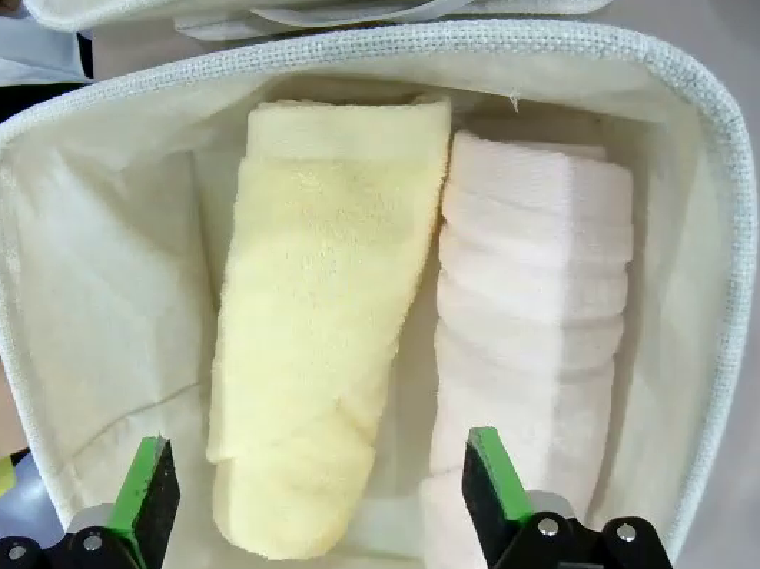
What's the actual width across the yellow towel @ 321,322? Around 7.4 centimeters, I'd say.
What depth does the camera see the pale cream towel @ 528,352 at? It's about 17.8 centimeters away.
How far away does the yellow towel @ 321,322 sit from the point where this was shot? 19.6 centimeters.
